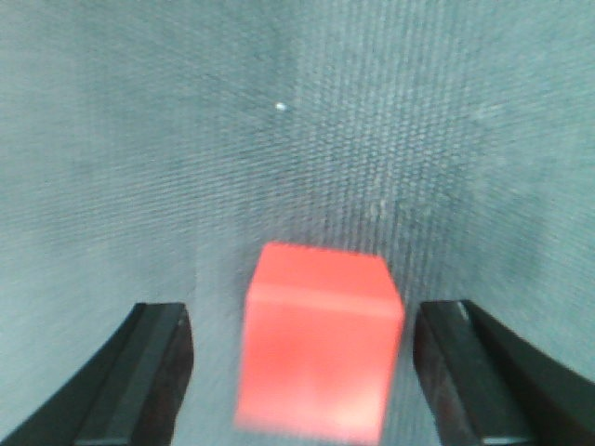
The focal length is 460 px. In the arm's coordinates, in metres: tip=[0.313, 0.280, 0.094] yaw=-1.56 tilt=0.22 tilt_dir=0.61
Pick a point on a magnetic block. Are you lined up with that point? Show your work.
Magnetic block: at (320, 353)
Going straight down, the gripper lands at: (297, 322)
Gap right in the picture ≈ 0.007 m
Gap up in the picture ≈ 0.001 m
Picture right, in the arm's axes = (cos(yaw), sin(yaw)) = (cos(-1.56), sin(-1.56)) = (0.011, -1.000)
Picture up, in the arm's axes = (-sin(yaw), cos(yaw)) = (1.000, 0.011)
Move = gap right * picture right + gap up * picture up = 0.007 * (0.011, -1.000) + 0.001 * (1.000, 0.011) = (0.001, -0.007) m
New position = tip + move = (0.313, 0.280) + (0.001, -0.007) = (0.314, 0.273) m
Length of the move = sqrt(0.001^2 + (-0.007)^2) = 0.007 m
Lined up (within 0.02 m)? 0.007 < 0.02, so yes
